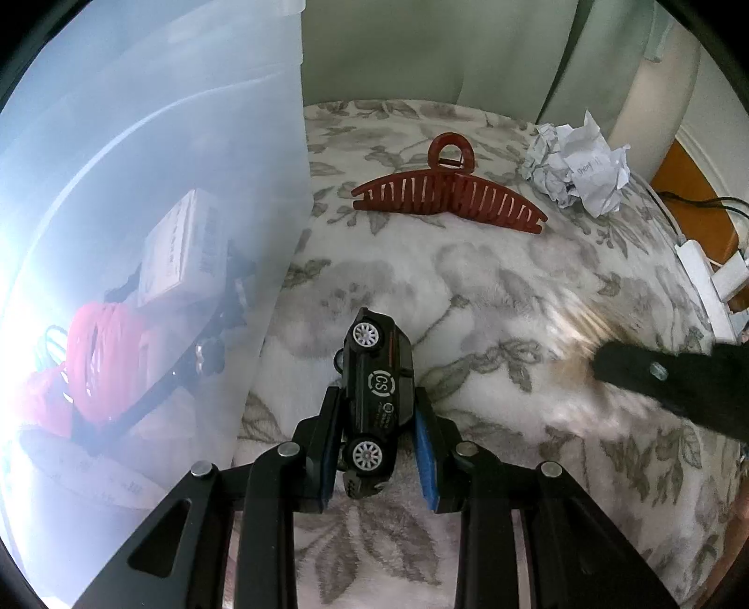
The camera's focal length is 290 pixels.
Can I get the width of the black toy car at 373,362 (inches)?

Around 1.0 inches

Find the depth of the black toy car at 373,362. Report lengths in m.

Around 0.106 metres

